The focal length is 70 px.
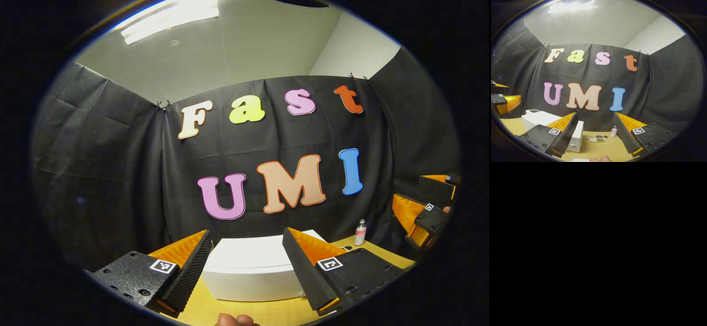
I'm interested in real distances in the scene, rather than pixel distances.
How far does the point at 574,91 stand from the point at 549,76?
41.6cm

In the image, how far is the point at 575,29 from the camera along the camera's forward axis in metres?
1.452

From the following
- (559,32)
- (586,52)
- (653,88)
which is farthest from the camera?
(559,32)

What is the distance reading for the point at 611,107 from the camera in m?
0.782

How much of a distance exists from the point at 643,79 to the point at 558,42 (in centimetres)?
272.4

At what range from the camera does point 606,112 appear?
76.9cm

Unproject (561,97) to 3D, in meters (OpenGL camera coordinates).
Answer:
(-0.432, -0.225, -0.742)

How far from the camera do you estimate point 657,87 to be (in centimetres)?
60.6

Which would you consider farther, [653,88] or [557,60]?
[557,60]

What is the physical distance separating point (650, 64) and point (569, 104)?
1209mm

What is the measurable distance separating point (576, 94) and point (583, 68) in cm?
37.3

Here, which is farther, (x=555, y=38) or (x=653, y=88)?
(x=555, y=38)

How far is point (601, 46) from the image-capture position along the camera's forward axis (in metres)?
1.038

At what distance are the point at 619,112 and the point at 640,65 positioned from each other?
759 millimetres

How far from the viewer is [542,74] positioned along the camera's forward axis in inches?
30.63

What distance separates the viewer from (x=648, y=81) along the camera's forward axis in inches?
30.71

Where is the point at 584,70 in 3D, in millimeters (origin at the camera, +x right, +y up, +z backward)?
(-177, 143, -865)

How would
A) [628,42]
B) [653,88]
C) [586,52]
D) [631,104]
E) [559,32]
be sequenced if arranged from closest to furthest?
[653,88] → [631,104] → [586,52] → [559,32] → [628,42]

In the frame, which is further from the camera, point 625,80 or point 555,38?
point 555,38

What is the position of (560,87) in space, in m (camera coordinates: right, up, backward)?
(-0.462, -0.092, -0.768)

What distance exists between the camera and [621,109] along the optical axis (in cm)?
78.1

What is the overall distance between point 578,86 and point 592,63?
38.0 cm

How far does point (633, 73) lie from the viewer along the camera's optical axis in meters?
0.881
